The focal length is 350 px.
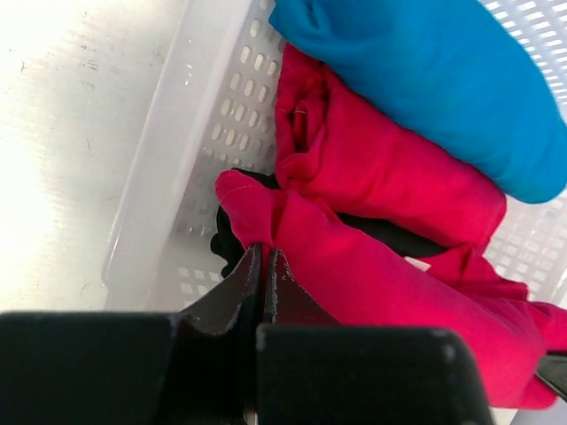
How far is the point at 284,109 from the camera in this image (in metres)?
0.198

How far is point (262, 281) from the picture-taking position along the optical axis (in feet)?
0.353

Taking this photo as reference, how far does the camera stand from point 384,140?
205mm

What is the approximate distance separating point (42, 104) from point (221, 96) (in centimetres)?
9.1

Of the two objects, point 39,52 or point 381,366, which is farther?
point 39,52

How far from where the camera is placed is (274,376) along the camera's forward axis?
0.100ft

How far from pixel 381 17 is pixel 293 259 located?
0.119m

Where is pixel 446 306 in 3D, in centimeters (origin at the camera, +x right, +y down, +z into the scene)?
(9.1, 5.1, 19.2)

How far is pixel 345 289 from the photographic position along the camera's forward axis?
16.9cm

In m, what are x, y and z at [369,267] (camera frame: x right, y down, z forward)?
(0.045, 0.027, 0.176)

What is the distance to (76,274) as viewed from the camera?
0.203m

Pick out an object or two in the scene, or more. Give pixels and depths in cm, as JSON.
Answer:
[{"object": "blue rolled t-shirt", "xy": [434, 80], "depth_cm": 18.2}, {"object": "perforated basket wall", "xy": [168, 159], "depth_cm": 20.5}]

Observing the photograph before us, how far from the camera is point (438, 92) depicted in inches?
7.37

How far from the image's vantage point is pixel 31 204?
0.180 metres

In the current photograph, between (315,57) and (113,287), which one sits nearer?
(315,57)

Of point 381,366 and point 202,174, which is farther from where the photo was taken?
point 202,174

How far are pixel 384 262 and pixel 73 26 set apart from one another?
192 millimetres

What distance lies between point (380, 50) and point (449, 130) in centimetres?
7.5
